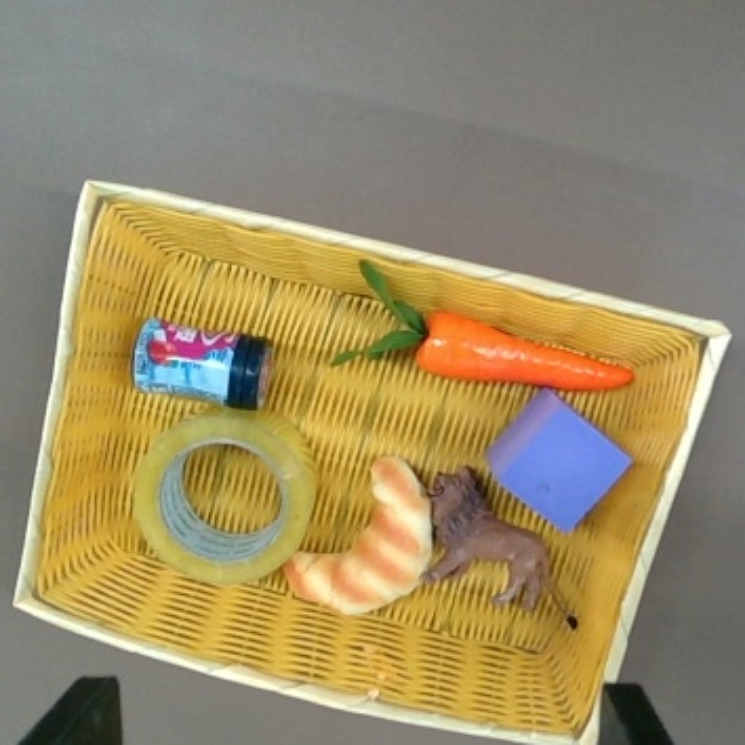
Question: If held right in front of the wrist camera, which would block less of the view, the tape or the yellow basket at pixel (443,659)?
Answer: The tape.

Question: Would cropping away the left half of the photo leave the tape in it?
Answer: No.

Question: Does the right half of the photo contain less or more of the tape than the left half?
Answer: Less.

